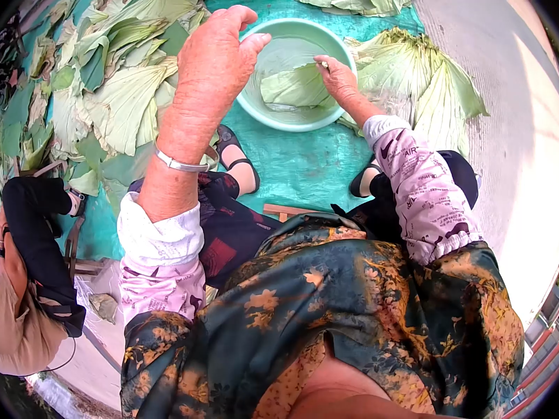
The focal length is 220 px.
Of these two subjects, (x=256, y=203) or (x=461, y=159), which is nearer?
(x=461, y=159)

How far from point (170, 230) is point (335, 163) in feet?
1.919

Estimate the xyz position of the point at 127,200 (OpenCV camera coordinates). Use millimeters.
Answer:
(-151, -8, 173)

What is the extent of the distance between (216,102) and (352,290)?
0.225 metres

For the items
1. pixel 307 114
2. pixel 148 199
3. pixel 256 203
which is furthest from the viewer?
pixel 256 203

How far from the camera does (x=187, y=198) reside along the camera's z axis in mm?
195

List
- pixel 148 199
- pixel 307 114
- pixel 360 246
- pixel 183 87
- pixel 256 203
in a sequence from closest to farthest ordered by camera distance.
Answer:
pixel 183 87 < pixel 148 199 < pixel 360 246 < pixel 307 114 < pixel 256 203

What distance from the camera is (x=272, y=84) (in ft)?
1.748

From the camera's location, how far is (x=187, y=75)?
0.135 m

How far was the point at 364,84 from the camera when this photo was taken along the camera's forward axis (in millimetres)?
517

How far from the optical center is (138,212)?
16.9 cm

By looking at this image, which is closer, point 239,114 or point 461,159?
point 461,159

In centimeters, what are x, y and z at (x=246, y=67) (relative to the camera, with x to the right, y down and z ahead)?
(-2.7, -11.9, 14.9)

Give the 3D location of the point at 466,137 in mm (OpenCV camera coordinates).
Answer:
(872, -330, 663)

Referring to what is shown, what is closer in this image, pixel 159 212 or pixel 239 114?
pixel 159 212

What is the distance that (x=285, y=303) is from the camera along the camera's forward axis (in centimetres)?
21.0

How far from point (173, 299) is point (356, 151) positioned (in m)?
0.662

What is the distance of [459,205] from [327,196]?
1.648 ft

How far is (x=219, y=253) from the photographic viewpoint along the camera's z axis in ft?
1.070

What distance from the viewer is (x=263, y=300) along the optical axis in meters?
0.220

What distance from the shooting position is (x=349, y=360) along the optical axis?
0.139 meters

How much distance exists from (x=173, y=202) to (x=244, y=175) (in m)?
0.402

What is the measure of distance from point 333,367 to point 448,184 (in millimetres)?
241
